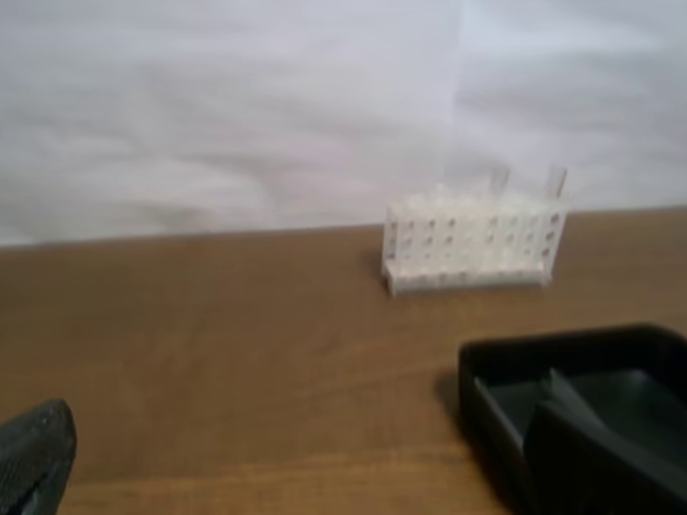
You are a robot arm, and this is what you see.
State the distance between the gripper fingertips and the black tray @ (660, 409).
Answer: 14.8 inches
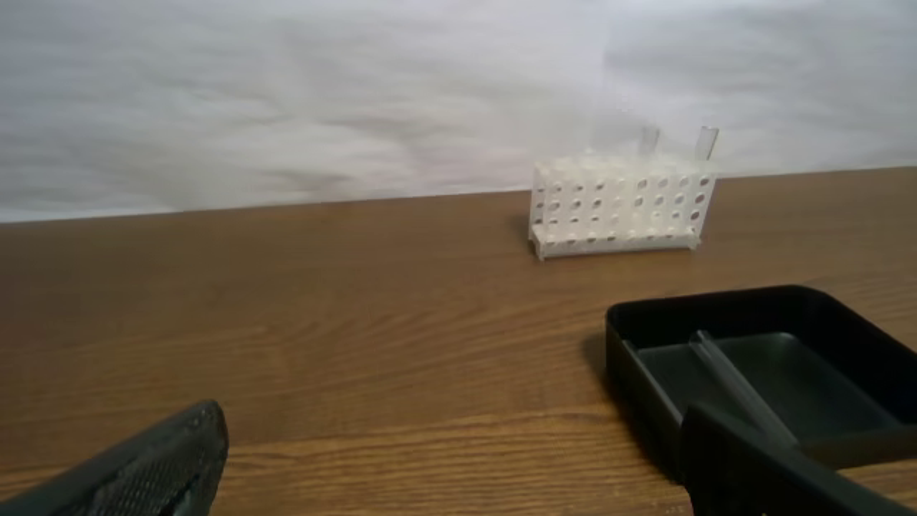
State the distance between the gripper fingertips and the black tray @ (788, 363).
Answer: 14.3 inches
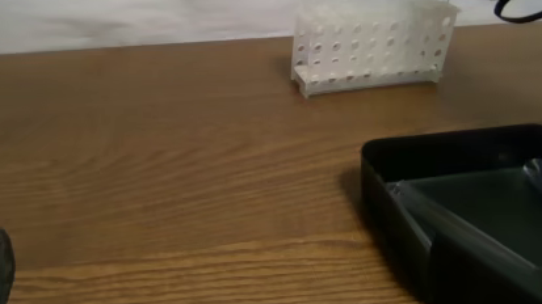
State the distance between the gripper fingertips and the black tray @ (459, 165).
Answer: 13.6 inches
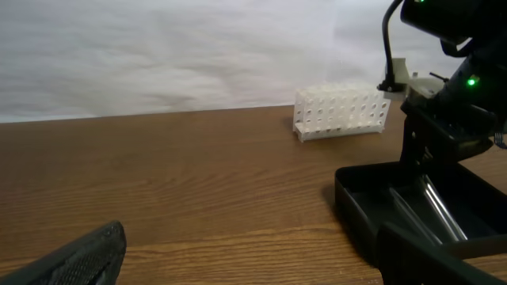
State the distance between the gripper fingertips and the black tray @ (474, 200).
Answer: 14.8 inches
